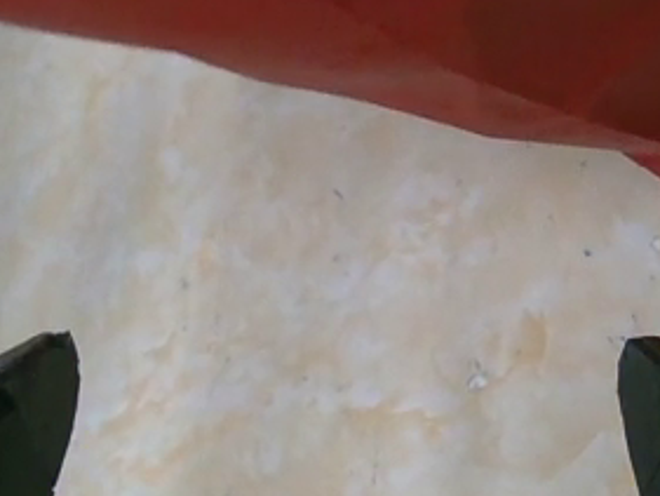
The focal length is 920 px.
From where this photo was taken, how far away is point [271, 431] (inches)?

16.1

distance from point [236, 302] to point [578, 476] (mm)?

197

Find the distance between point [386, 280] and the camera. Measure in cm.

38.8

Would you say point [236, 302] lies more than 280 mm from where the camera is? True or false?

True.

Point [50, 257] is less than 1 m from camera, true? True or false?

True.

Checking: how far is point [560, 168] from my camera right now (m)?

0.345

